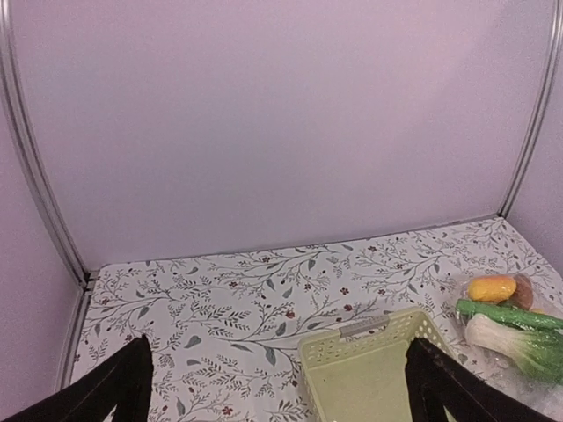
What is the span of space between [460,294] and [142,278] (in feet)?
2.156

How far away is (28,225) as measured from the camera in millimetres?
407

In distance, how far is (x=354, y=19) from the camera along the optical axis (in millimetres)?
419

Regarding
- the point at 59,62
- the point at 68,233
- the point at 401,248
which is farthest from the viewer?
the point at 401,248

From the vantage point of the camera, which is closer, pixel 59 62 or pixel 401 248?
pixel 59 62

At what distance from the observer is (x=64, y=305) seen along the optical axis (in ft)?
1.610

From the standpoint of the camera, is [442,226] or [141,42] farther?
[442,226]

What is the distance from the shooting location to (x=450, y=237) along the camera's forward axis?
2.210 feet

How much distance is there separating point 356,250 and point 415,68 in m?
0.401

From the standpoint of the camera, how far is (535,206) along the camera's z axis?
664mm

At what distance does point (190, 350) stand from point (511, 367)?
56.7 cm

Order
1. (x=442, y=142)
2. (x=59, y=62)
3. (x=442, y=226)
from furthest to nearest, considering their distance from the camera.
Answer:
(x=442, y=226) > (x=442, y=142) > (x=59, y=62)

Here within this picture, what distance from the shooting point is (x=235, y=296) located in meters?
0.536

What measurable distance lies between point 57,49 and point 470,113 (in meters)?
0.815

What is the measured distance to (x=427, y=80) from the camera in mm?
503

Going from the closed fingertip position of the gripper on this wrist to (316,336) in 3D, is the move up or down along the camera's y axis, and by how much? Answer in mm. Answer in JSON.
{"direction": "down", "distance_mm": 123}

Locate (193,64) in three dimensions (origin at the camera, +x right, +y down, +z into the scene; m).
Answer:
(-0.132, -0.219, 0.414)

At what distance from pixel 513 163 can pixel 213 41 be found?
2.783ft

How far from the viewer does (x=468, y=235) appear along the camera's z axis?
682mm

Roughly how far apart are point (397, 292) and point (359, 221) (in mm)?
188

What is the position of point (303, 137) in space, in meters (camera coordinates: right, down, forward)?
(0.045, -0.124, 0.524)

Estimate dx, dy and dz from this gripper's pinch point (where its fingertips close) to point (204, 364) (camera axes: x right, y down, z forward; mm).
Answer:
(-117, 195, 324)

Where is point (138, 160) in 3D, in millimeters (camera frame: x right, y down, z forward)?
(-243, -81, 479)

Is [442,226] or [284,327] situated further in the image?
[442,226]

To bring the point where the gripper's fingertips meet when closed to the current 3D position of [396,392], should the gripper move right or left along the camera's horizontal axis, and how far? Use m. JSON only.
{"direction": "right", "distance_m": 0.177}

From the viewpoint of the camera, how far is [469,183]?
68.4cm

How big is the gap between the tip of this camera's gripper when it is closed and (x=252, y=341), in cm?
40.3
